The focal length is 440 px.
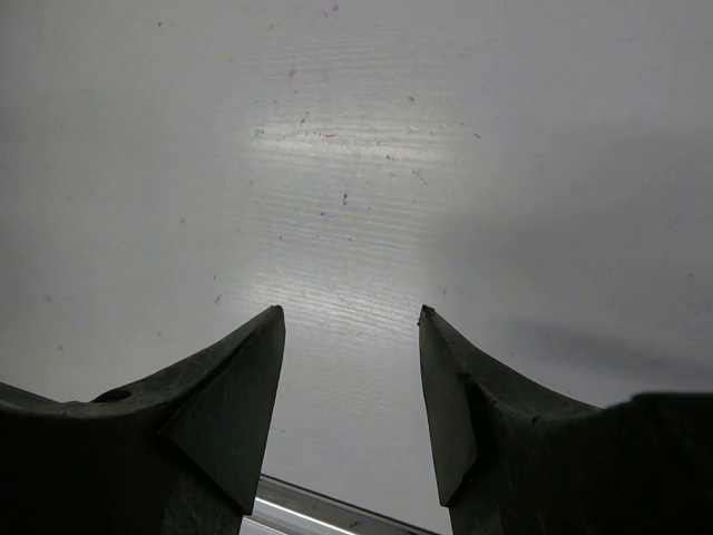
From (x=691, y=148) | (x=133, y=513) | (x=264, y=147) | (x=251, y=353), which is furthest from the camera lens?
(x=264, y=147)

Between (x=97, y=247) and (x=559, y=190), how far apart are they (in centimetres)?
30.8

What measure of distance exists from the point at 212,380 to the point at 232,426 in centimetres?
1.5

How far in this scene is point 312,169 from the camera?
0.820 ft

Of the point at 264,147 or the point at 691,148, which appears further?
the point at 264,147

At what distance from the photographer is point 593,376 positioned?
208 millimetres

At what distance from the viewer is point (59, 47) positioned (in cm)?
31.0

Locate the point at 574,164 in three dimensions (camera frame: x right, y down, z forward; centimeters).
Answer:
(9.7, -4.7, 20.3)

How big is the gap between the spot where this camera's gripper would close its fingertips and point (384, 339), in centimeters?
9.9

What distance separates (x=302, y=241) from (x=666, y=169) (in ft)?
0.603

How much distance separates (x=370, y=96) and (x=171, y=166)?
0.142m

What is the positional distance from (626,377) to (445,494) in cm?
14.7

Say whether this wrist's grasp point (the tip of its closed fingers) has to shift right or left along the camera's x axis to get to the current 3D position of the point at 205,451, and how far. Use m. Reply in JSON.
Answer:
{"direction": "left", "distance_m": 0.024}

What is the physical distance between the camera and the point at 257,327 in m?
0.124

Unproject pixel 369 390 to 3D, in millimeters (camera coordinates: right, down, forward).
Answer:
(2, 72, 251)

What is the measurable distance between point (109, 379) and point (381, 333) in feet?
0.724

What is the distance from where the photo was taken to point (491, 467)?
2.45 inches

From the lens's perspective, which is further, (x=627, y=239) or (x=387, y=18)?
(x=387, y=18)

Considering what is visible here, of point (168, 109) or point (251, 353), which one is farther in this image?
point (168, 109)

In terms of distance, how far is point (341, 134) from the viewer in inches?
9.52

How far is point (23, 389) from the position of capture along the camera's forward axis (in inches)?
14.22

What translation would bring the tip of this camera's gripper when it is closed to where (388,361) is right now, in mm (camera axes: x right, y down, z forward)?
(18, 35, 96)

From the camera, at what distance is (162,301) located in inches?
11.76

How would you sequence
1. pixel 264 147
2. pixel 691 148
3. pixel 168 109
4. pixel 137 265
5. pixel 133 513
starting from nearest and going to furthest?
pixel 133 513, pixel 691 148, pixel 264 147, pixel 168 109, pixel 137 265

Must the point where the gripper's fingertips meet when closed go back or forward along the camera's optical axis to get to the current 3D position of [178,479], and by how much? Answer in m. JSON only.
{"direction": "back", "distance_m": 0.080}

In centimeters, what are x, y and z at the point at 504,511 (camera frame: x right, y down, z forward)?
(2.0, 3.6, 6.4)

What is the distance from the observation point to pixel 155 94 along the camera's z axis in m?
0.284
